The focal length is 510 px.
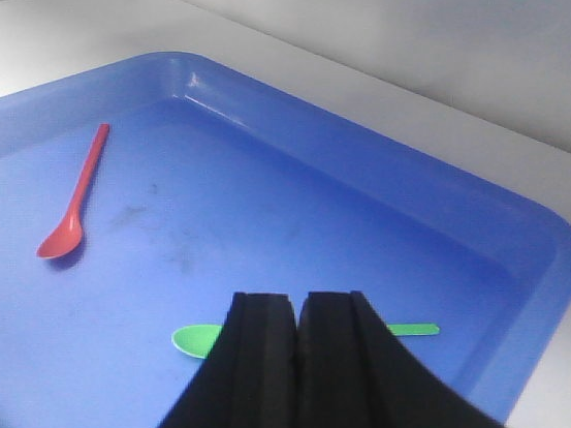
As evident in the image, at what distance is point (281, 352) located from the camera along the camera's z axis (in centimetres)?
9.3

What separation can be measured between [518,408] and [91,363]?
6.81 inches

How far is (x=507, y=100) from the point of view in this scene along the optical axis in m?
0.40

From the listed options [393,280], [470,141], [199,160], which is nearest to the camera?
[393,280]

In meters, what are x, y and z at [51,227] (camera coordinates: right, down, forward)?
(-0.120, 0.007, 0.270)

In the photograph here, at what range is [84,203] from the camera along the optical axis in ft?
0.94

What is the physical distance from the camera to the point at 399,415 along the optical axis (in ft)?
0.24

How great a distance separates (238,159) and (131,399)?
0.17 metres

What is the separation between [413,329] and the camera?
0.23 m

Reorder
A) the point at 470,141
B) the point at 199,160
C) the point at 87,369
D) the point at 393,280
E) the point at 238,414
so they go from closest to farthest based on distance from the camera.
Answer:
the point at 238,414 < the point at 87,369 < the point at 393,280 < the point at 199,160 < the point at 470,141

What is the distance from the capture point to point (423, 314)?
24.2 centimetres

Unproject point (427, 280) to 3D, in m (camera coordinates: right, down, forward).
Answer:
(0.072, 0.034, 0.259)

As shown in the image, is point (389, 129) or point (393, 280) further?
point (389, 129)

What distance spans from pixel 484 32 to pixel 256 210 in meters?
0.23

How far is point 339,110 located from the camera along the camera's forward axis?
0.41 metres

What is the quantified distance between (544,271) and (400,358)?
18.2 centimetres

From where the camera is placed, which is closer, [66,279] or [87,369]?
[87,369]

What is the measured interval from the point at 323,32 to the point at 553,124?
0.22 meters

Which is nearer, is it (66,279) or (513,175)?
(66,279)

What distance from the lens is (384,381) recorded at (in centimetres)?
8.1

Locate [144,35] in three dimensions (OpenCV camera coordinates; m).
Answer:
(-0.137, -0.174, 0.501)

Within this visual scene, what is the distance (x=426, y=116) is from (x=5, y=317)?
32.5 cm

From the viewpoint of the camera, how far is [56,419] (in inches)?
7.54
